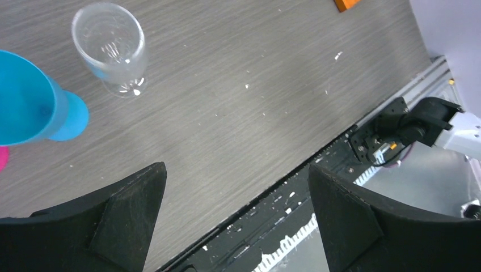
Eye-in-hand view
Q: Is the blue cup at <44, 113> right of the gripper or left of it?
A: left
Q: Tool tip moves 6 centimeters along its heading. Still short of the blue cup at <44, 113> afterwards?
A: Yes
